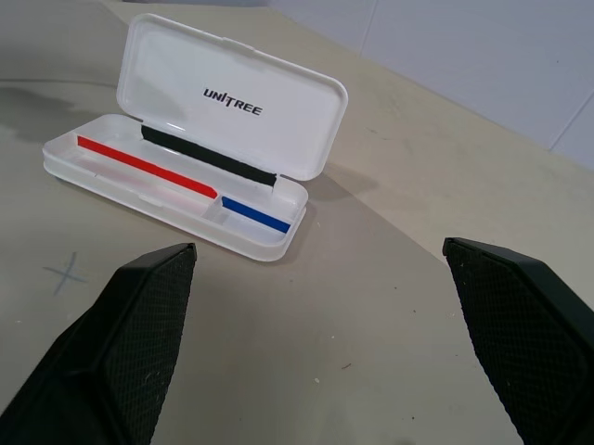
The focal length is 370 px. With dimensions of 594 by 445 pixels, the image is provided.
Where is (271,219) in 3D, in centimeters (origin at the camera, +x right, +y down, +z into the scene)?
(-1.7, -0.2, 29.9)

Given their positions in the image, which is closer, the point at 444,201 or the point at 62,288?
the point at 62,288

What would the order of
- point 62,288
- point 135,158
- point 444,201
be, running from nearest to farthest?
1. point 62,288
2. point 135,158
3. point 444,201

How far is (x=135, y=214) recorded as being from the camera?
0.277 metres

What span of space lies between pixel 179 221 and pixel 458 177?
0.353 meters

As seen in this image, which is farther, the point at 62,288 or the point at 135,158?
the point at 135,158

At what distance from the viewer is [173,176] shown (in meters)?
0.296

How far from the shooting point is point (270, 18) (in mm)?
865

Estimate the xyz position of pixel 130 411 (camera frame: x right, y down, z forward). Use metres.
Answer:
(-0.028, 0.032, 0.062)

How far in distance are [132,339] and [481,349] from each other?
0.242 feet

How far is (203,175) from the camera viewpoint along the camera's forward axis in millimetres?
322

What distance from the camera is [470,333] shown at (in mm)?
88

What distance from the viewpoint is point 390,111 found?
588 millimetres

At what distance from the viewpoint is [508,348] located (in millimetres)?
73

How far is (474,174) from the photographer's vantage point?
477 millimetres

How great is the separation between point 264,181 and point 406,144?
0.264 meters

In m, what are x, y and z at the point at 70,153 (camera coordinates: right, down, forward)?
(-0.181, -0.056, 0.296)

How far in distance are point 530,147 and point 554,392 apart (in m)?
0.656

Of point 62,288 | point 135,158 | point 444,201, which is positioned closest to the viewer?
point 62,288

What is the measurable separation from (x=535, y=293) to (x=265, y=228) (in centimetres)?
23.2

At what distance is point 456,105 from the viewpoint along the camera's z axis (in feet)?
2.239

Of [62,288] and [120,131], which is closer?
[62,288]

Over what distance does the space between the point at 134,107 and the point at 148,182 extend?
0.088 metres
